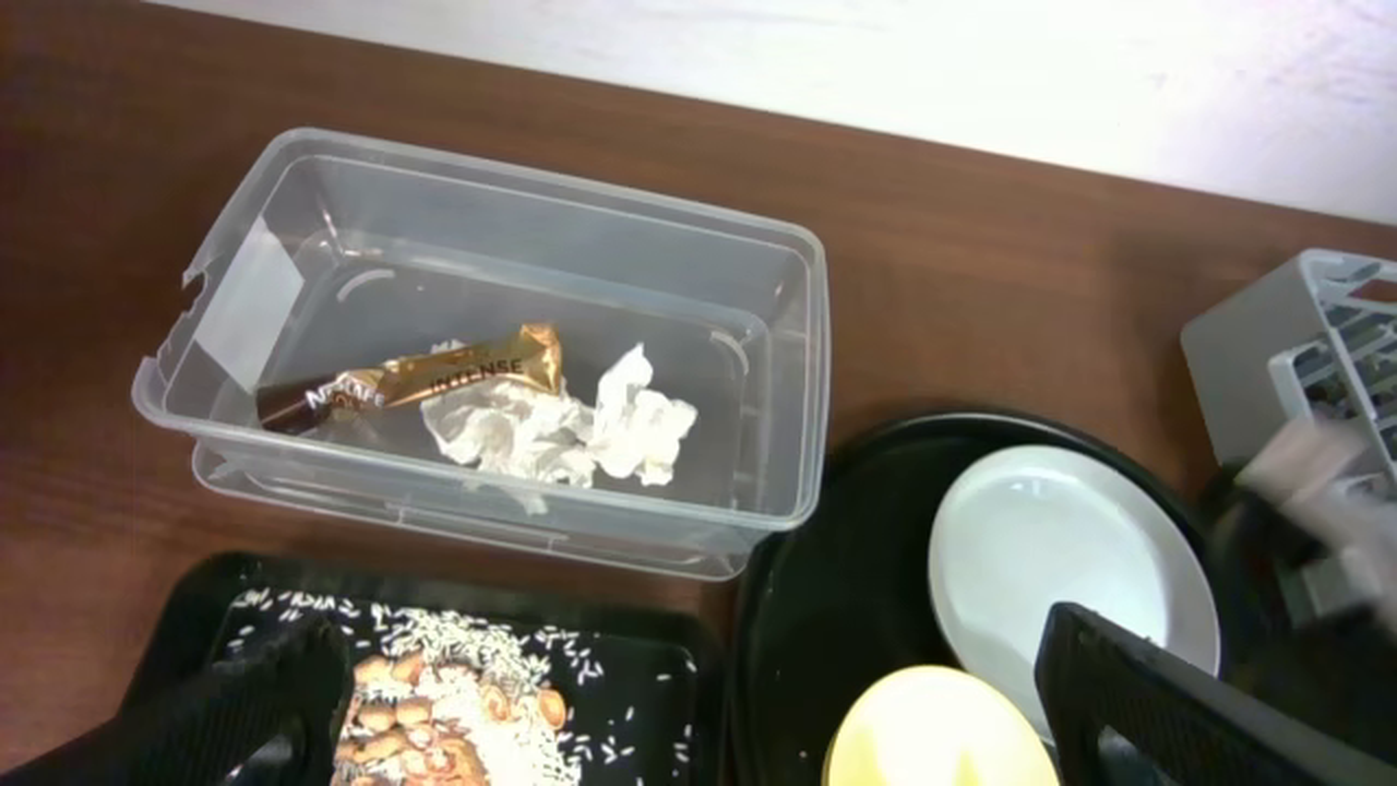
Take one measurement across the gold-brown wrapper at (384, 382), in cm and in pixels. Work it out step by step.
Real span ~ 16.4 cm
Edges: (258, 401), (560, 356)
Span in pixels = sqrt((560 - 258)**2 + (401 - 356)**2) = 305 px
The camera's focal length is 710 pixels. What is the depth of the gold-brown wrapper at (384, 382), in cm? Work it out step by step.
Depth = focal length * real span / span in pixels = 710 * 16.4 / 305 = 38.2 cm
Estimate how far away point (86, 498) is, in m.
0.383
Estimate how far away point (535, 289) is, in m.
0.487
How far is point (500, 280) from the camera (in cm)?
48.5
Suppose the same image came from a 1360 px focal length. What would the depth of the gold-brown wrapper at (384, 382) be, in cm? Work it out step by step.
Depth = focal length * real span / span in pixels = 1360 * 16.4 / 305 = 73.1 cm
